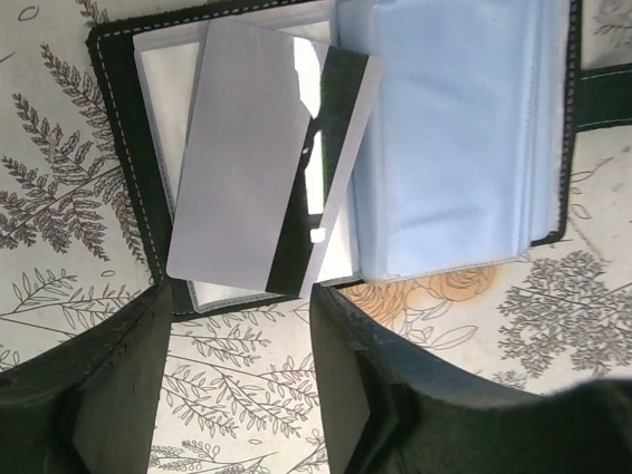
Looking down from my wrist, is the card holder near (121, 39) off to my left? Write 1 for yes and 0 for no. 1
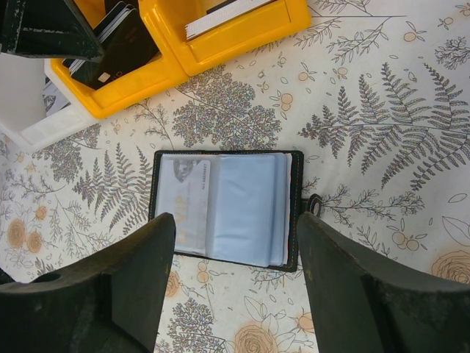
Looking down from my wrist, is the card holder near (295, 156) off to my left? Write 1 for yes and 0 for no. 0
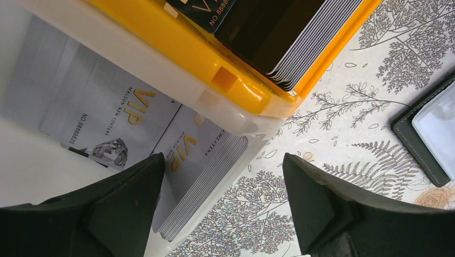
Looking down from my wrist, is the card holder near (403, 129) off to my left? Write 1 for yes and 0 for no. 0
